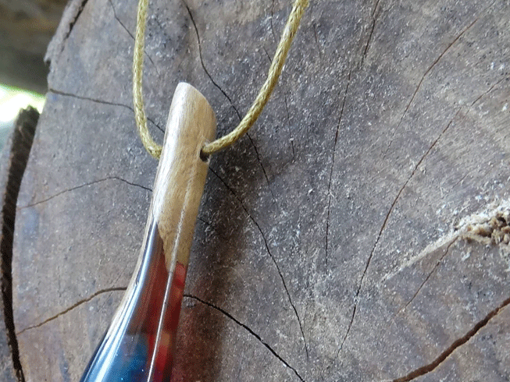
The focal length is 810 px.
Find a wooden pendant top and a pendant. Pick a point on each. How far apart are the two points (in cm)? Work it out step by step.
Wooden pendant top: pixel (182, 171), depth ≈ 9.8 cm
Pendant: pixel (140, 326), depth ≈ 9.6 cm
Gap across the image ≈ 1.9 cm
Depth gap = 9.8 - 9.6 = 0.2 cm
Total distance = √(gap across the image² + depth gap²) = √(1.9² + 0.2²) = 1.9 cm
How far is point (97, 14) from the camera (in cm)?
11.8
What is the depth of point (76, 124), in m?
0.117
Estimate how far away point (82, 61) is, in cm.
11.9
